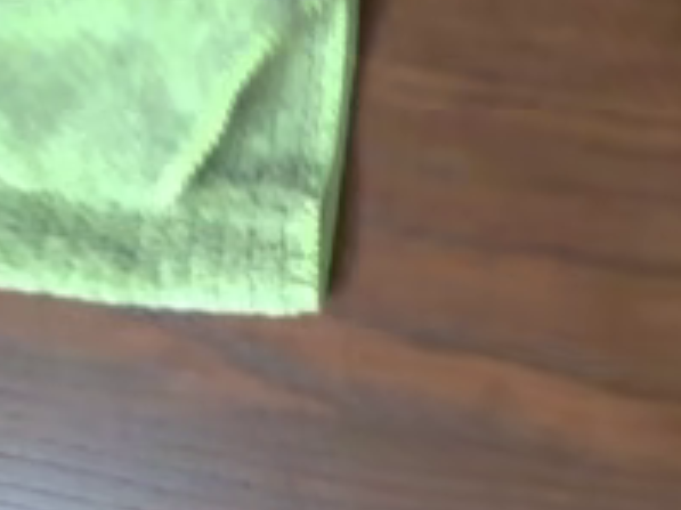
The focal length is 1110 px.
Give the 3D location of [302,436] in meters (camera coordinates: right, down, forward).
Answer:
(-0.009, 0.045, 0.274)

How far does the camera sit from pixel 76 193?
0.276 meters

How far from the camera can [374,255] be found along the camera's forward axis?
0.274 metres

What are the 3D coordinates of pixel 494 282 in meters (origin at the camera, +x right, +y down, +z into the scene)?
(0.038, 0.007, 0.271)

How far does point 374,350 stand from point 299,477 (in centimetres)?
3.7

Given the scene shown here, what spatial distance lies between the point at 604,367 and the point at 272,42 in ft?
0.370

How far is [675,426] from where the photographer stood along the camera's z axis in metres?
0.266

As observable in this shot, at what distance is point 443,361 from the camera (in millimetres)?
272

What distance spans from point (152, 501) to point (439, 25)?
0.453 feet

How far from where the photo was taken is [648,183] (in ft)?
0.881

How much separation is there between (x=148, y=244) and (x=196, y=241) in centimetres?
1.2

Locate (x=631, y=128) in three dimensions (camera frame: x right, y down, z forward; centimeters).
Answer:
(7.1, -3.1, 26.9)

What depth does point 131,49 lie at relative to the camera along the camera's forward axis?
27.4cm

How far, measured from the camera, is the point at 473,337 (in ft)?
0.889

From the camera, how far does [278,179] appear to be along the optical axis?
272 millimetres

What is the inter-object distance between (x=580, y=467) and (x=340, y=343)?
6.5cm

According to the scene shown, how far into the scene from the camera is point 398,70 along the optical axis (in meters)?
0.275

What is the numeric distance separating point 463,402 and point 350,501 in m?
0.037
